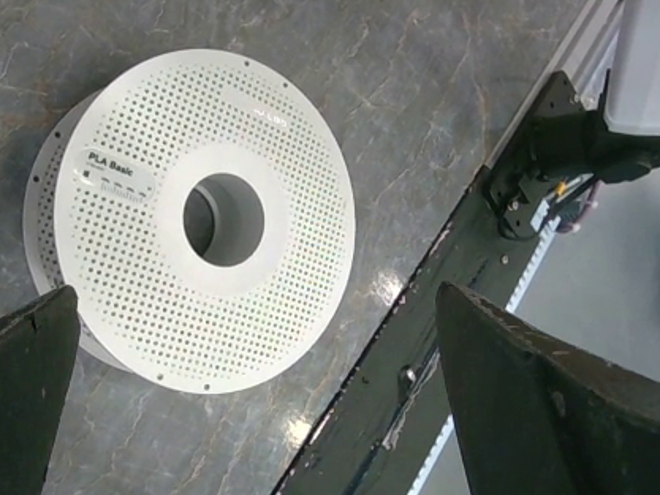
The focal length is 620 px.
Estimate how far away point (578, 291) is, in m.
0.688
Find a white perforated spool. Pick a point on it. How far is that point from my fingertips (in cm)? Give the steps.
Where the fingertips would meet: at (253, 301), depth ≈ 14.9 cm
White perforated spool: at (192, 324), depth ≈ 34.7 cm
Ahead = object depth − fingertip depth = 34.7 − 14.9 = 19.8 cm
Right of the fingertips ≈ -3.7 cm
Down from the fingertips ≈ 3.9 cm
Distance = √(ahead² + right² + down²) = √(19.8² + (-3.7)² + 3.9²) = 20.5 cm
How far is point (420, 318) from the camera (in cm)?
54.4
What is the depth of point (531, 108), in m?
0.656
